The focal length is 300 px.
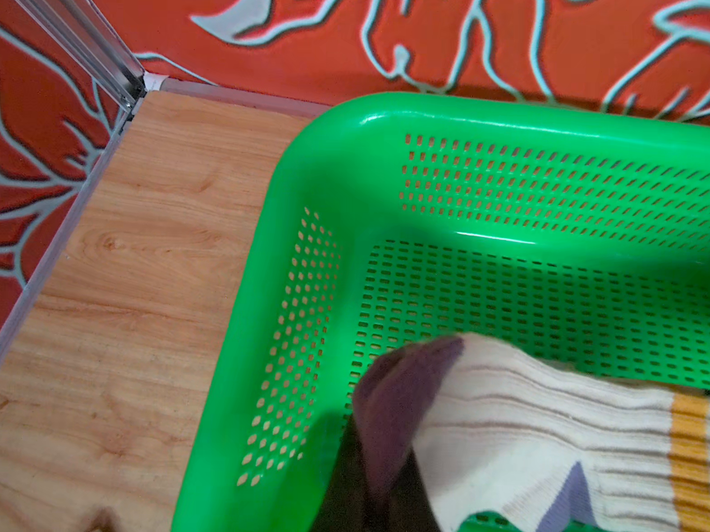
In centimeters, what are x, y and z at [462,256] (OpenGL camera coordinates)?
(8.5, 0.7, -23.3)

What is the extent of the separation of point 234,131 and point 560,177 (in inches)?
10.77

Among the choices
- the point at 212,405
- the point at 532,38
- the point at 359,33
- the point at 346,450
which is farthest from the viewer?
the point at 359,33

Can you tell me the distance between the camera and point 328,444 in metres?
0.20

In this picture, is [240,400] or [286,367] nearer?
[240,400]

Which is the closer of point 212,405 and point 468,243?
point 212,405

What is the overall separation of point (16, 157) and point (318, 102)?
268mm

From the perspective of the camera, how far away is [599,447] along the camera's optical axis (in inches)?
5.33

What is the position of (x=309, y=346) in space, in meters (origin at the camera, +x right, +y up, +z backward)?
(-0.027, -0.046, -0.189)

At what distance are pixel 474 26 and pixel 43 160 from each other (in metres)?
0.39

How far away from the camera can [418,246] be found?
0.24 metres

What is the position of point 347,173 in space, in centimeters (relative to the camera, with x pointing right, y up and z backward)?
(-0.4, 5.5, -19.0)

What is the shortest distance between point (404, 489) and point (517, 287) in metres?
0.20

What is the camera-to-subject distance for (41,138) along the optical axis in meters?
0.29

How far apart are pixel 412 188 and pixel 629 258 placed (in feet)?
0.58

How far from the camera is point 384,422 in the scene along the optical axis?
0.08m

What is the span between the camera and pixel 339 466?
0.244 feet

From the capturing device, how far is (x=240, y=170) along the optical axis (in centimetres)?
27.8

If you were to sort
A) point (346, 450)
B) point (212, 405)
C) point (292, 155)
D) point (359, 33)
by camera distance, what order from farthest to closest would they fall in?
point (359, 33), point (292, 155), point (212, 405), point (346, 450)

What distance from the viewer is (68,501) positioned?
0.700ft

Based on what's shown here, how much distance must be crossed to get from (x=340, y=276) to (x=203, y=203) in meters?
0.14

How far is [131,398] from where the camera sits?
0.23 m
